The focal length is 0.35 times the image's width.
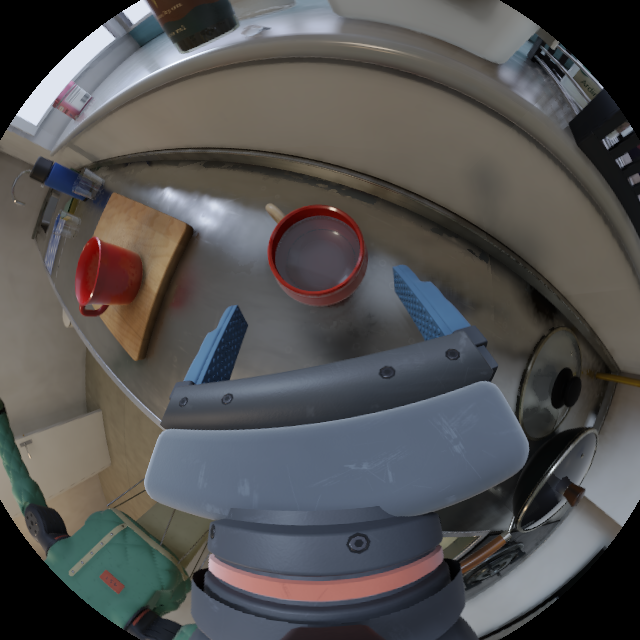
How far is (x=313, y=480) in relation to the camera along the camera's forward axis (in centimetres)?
3.9

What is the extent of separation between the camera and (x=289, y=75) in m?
0.107

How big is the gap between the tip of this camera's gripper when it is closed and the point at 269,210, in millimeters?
126

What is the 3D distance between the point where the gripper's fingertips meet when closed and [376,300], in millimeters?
131

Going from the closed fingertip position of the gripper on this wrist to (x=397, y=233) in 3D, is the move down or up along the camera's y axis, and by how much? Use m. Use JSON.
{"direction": "up", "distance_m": 0.095}

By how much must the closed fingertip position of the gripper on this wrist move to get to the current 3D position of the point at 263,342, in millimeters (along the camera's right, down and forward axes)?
(-70, 45, 126)

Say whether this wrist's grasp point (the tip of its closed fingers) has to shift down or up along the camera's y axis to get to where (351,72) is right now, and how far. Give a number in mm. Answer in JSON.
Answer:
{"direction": "up", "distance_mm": 176}

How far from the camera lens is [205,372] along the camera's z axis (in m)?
0.099

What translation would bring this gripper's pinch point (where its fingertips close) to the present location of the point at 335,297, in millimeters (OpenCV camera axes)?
(18, -6, 63)

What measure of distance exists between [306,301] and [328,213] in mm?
94

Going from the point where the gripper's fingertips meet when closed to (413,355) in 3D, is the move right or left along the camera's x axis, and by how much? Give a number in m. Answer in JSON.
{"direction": "right", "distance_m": 0.031}

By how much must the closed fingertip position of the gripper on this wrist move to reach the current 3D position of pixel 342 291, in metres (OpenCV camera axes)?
(0.025, -0.011, 0.056)

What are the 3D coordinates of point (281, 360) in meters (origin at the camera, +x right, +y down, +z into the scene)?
(-0.049, 0.051, 0.275)

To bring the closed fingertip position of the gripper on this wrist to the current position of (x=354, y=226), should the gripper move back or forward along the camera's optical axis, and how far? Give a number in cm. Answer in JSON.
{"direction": "forward", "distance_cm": 4.1}

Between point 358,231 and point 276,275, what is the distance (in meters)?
0.087

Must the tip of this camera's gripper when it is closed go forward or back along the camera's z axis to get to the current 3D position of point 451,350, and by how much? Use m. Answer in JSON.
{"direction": "back", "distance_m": 0.095}

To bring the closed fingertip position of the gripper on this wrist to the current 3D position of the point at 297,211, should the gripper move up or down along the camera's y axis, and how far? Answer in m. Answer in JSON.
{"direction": "up", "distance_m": 0.091}

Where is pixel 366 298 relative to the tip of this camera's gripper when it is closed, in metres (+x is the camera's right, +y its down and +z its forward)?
(0.059, -0.010, 0.111)

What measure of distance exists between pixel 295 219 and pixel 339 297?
0.308ft

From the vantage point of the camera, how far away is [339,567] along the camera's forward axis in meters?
0.019
